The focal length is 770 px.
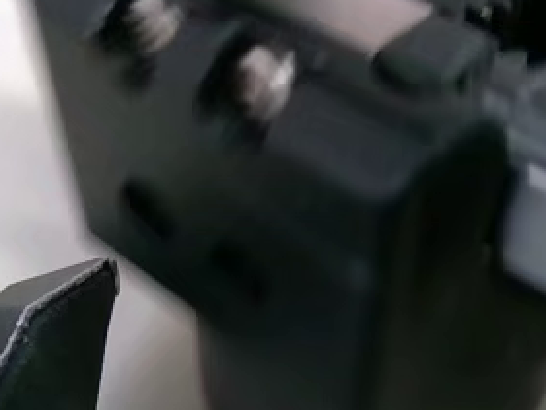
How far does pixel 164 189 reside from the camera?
7.0 centimetres

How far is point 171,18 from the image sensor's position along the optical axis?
65 millimetres

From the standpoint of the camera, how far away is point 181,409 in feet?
0.350

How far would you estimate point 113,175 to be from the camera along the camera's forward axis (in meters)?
0.076

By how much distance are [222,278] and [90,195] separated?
0.064 ft

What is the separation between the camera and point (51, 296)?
0.080m

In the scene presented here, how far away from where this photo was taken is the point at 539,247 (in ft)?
0.195

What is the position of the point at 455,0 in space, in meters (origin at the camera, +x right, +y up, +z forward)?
(0.017, 0.019, 0.070)

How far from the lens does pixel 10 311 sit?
76mm

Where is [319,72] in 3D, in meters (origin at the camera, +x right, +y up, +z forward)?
(0.004, 0.010, 0.058)

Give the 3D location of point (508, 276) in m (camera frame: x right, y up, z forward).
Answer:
(0.020, -0.006, 0.064)

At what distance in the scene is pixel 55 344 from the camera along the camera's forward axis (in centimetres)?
7.8

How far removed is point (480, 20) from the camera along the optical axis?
6.9 centimetres
